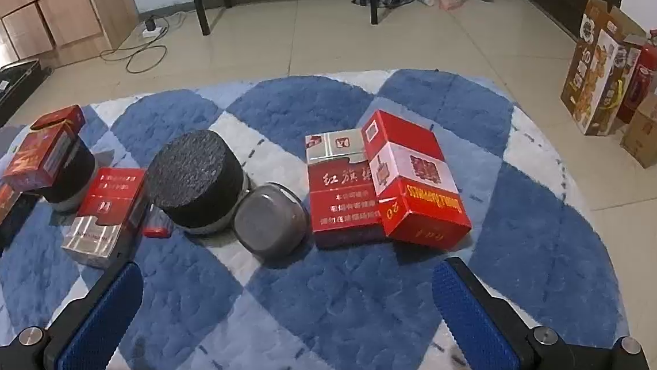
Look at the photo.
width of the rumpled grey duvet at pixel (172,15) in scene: no rumpled grey duvet in this image
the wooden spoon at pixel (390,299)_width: not in this picture
